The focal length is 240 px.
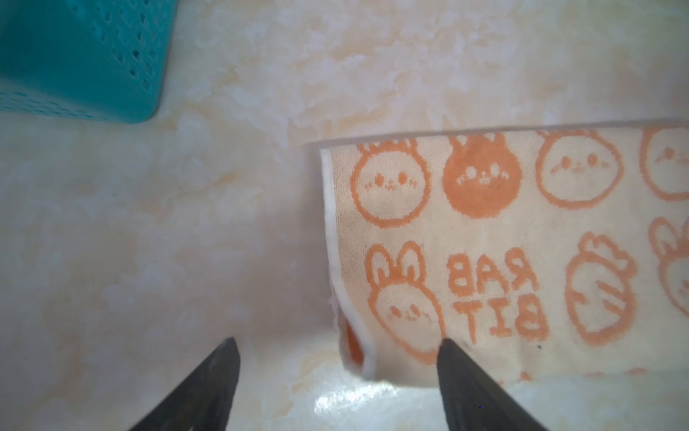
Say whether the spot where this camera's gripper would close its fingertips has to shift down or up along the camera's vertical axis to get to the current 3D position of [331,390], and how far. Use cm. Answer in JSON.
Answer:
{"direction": "down", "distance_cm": 5.4}

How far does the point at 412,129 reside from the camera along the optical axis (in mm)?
173

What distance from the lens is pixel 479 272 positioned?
0.149m

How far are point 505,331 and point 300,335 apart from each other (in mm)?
125

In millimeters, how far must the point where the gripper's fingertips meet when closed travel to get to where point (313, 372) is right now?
76

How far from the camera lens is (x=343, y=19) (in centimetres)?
18.3

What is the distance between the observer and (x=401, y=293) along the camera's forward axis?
14.4cm

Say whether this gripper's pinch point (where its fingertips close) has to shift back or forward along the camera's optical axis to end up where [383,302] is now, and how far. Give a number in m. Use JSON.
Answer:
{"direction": "forward", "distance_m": 0.046}

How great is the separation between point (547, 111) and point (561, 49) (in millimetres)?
47

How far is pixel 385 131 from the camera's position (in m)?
0.173

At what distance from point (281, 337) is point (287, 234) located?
0.205 ft

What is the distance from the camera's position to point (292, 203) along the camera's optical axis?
0.549ft

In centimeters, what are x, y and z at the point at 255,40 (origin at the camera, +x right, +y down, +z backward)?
(-6.1, -12.3, -18.2)

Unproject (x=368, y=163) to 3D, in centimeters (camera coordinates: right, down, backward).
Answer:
(1.9, -2.9, -14.5)

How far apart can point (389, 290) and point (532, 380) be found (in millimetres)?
109

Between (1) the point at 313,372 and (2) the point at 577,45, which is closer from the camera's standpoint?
(1) the point at 313,372

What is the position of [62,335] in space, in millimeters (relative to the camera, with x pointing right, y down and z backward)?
(-182, 75, -160)

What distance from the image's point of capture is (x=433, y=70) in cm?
17.7

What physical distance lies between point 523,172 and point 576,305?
8.1cm

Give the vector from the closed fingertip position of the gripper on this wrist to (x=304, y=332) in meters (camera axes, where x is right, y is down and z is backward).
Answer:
(-0.020, 0.021, -0.063)

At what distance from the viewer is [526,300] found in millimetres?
146

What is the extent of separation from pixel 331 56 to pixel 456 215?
0.139 m

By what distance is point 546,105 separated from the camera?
174 mm

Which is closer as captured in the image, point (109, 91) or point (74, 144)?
point (109, 91)

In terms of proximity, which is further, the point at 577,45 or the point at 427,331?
the point at 577,45
